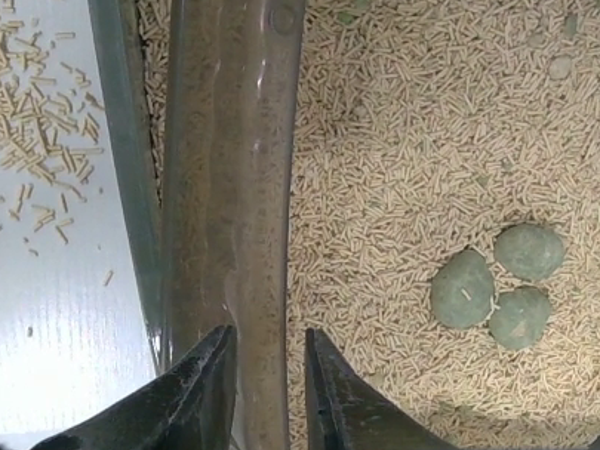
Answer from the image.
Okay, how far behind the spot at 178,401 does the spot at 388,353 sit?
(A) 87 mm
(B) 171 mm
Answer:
B
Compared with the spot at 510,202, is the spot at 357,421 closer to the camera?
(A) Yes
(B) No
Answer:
A
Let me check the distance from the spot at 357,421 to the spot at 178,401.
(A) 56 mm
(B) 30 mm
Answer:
B
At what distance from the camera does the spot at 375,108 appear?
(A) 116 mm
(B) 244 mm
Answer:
B
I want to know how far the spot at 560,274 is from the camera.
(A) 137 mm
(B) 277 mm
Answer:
B
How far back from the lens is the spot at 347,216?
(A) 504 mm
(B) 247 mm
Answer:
B
